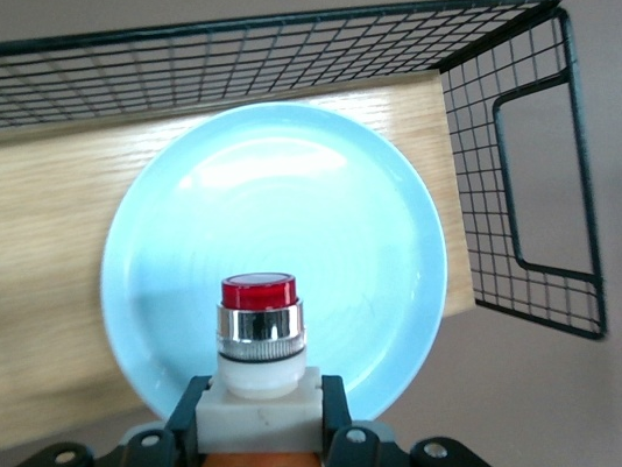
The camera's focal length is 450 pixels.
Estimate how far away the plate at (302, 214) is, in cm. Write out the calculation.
Actual size ≈ 18.1 cm
Opposite edges: (103, 259), (446, 261)
Apparent size = √((446 - 103)² + (261 - 259)²) = 343 px
Depth = focal length · actual size / apparent size = 450 · 18.1 / 343 = 23.7 cm
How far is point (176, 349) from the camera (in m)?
0.231
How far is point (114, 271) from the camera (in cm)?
21.0
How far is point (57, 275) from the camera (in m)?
0.220
